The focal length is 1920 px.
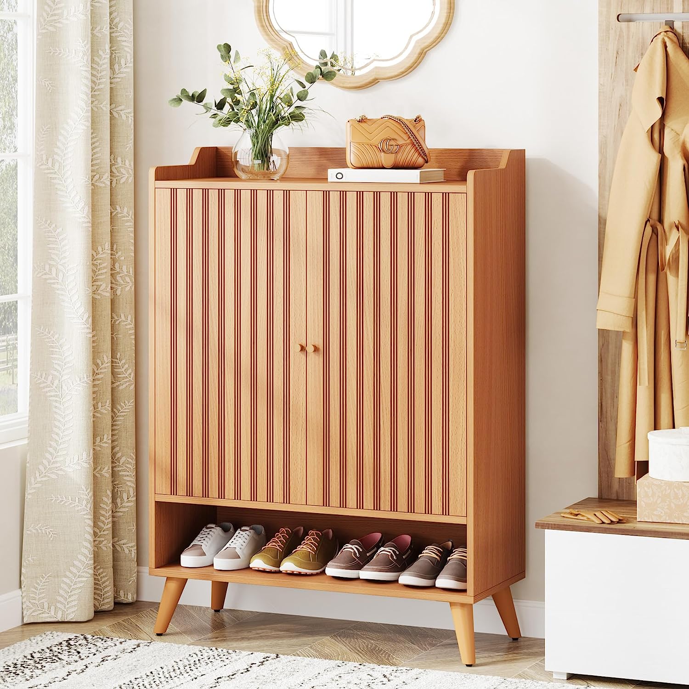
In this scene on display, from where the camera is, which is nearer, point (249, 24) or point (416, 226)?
point (416, 226)

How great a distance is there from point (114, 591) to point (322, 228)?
160 cm

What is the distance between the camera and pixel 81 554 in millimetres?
5636

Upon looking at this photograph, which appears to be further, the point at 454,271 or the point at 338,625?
the point at 338,625

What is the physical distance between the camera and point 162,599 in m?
5.43

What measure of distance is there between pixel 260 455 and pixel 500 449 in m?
0.65

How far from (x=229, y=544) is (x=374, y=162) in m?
1.18

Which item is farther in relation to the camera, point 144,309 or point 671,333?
point 144,309

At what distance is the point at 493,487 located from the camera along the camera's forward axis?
16.6 feet

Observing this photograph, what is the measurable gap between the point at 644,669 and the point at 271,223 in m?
1.49

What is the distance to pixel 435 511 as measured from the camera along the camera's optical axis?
16.2ft

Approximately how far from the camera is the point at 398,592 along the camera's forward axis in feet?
16.3

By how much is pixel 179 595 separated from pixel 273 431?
62 centimetres

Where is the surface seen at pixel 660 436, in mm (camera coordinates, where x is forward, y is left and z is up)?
(4694, -773, -225)

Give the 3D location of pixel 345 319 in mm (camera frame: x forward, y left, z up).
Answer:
(4998, -2, 64)

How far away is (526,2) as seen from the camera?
532 centimetres

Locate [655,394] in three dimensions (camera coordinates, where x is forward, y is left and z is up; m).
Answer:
(5.02, -0.81, -0.13)

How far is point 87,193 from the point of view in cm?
558

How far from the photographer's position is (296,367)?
16.7 ft

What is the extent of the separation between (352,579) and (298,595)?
0.71 meters

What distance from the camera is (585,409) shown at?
5352mm
